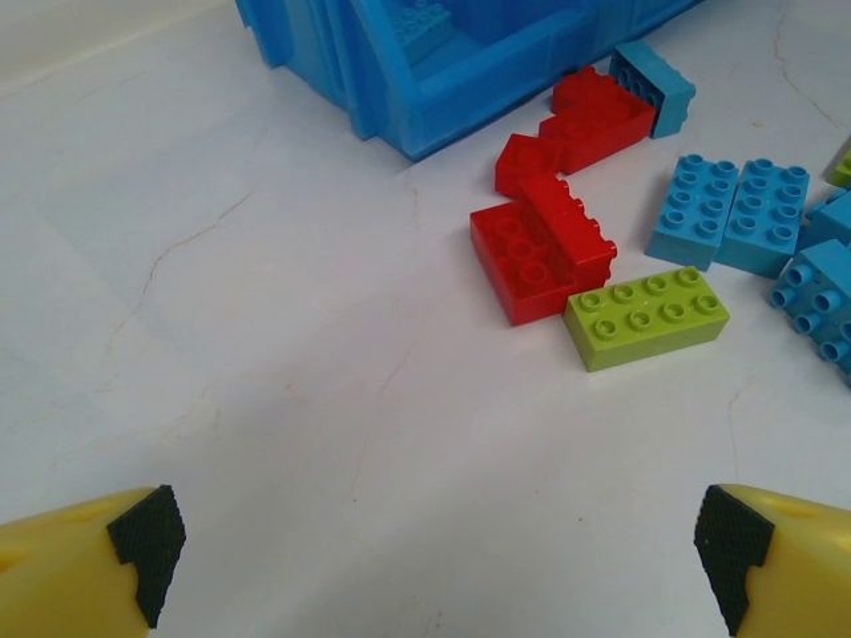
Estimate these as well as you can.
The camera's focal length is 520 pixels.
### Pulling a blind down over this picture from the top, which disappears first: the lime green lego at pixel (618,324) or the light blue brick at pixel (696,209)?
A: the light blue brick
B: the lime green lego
A

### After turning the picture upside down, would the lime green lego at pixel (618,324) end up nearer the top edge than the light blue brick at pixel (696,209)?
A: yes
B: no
A

